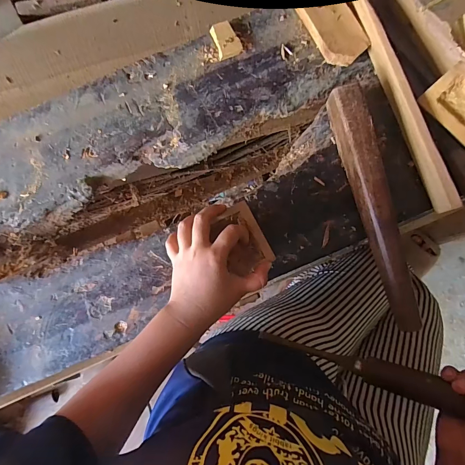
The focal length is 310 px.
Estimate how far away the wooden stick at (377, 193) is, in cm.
41.7
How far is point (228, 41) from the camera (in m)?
0.463
